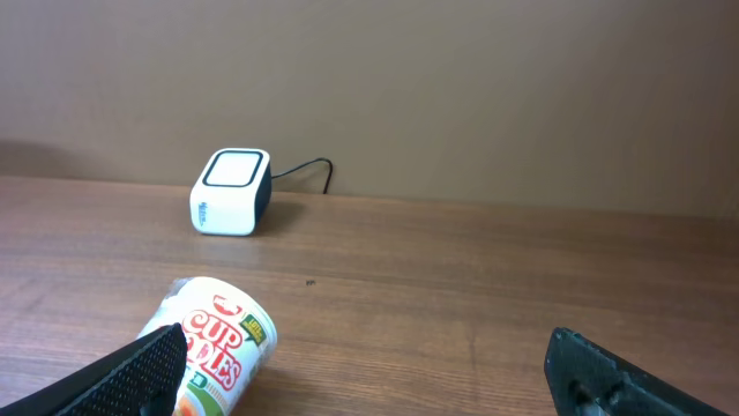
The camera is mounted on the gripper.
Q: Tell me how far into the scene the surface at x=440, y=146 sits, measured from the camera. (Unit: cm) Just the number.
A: 58.9
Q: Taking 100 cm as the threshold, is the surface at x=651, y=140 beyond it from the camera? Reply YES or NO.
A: NO
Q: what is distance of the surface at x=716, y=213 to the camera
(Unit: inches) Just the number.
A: 23.1
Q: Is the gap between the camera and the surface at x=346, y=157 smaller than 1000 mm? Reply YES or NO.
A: YES
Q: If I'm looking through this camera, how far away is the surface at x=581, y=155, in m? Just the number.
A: 0.572
